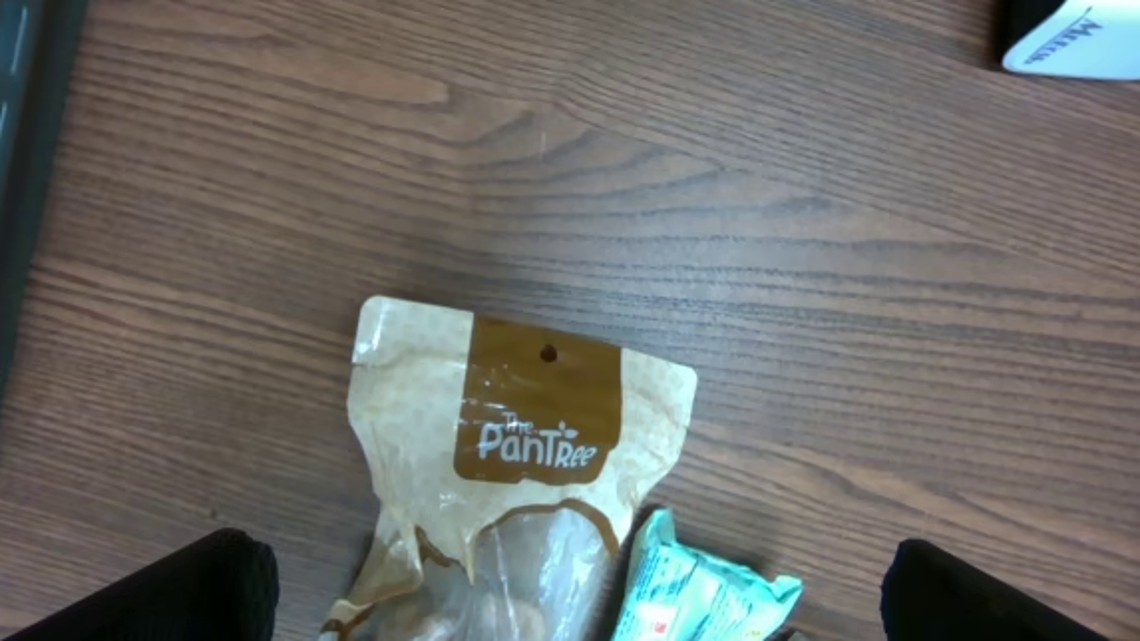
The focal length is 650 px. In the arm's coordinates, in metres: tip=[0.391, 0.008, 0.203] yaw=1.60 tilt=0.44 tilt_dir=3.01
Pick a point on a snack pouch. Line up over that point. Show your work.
Snack pouch: at (524, 428)
Going straight down, the gripper lands at: (540, 418)
Error right in the image: about -0.006 m
Error up in the image: about -0.004 m
Image right, in the arm's axes = (cos(yaw), sin(yaw)) = (cos(1.60), sin(1.60)) = (-0.029, 1.000)
Image up, in the arm's axes = (-sin(yaw), cos(yaw)) = (-1.000, -0.029)
Move = error right * image right + error up * image up = -0.006 * (-0.029, 1.000) + (-0.004) * (-1.000, -0.029) = (0.004, -0.006) m
New position = tip + move = (0.391, 0.008) + (0.004, -0.006) = (0.395, 0.002) m
Length of the move = sqrt(0.004^2 + (-0.006)^2) = 0.007 m
Lined up before the move (within 0.02 m)? 0.007 < 0.02, so yes
